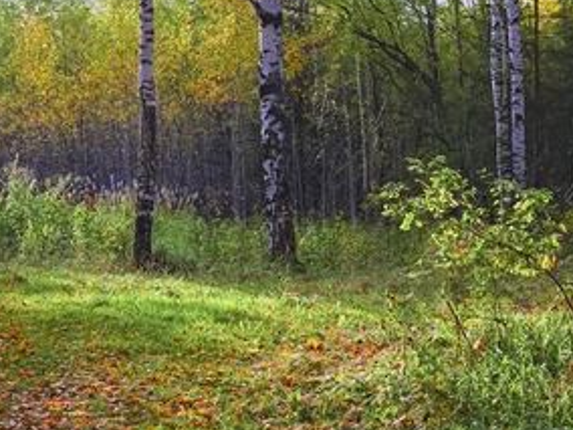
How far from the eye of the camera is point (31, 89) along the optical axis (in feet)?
128

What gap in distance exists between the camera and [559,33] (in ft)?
69.7

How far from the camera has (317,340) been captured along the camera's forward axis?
26.9 feet

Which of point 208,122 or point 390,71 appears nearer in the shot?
point 390,71

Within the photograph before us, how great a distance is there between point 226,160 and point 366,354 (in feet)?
92.9

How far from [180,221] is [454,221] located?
1219 centimetres

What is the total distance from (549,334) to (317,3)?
1563 cm

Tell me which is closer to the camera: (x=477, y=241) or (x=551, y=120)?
(x=477, y=241)

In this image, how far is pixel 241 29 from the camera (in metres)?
24.8

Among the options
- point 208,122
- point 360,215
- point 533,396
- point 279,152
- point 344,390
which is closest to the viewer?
point 533,396

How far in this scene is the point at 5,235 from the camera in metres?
14.7

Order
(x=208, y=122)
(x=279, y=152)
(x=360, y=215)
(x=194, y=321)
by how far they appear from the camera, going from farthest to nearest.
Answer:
(x=208, y=122), (x=360, y=215), (x=279, y=152), (x=194, y=321)

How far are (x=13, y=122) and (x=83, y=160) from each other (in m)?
3.63

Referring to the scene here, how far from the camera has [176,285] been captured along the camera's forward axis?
11.8m

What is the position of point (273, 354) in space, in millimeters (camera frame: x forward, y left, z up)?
(7974, 112, -1163)

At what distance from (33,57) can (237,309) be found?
30807 millimetres

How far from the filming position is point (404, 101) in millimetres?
21852

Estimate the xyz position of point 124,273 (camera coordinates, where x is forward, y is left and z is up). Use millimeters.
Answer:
(13017, 2238, -804)

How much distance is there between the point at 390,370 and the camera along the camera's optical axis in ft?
20.5

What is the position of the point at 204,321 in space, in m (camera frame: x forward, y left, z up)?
(9.18, 0.79, -1.03)

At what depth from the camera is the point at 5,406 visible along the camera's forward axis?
6630 millimetres

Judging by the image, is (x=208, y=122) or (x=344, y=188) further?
(x=208, y=122)

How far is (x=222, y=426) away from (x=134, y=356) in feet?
6.55
